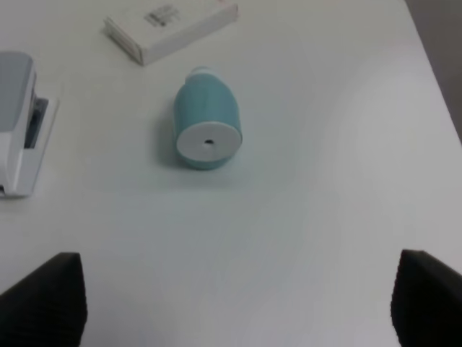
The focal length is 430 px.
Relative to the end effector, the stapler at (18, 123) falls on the left.
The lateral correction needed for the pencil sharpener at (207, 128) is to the left.
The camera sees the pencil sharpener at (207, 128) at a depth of 37 centimeters.
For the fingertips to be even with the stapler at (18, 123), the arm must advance 27 centimeters.
